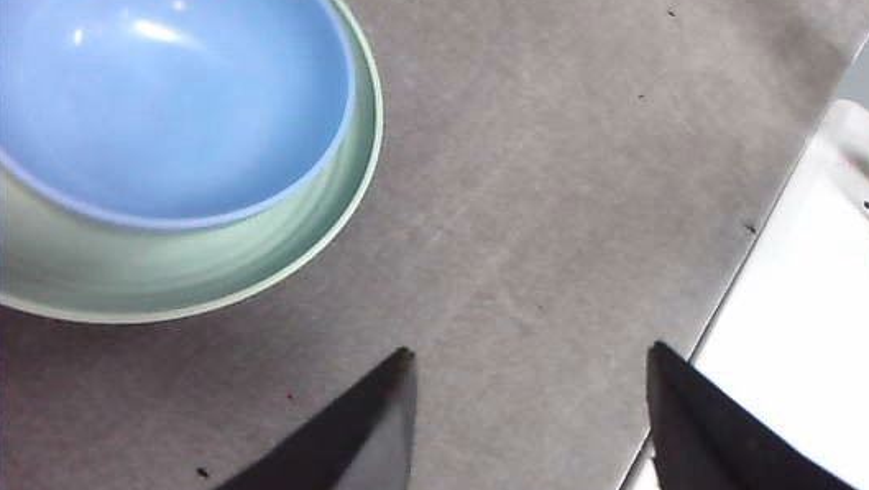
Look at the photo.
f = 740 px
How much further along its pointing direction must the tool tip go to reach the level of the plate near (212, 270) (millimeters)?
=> approximately 161 millimeters
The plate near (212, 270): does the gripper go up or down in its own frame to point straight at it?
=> down
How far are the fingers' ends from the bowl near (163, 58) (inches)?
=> approximately 10.6 inches
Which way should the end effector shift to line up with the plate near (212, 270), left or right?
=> left
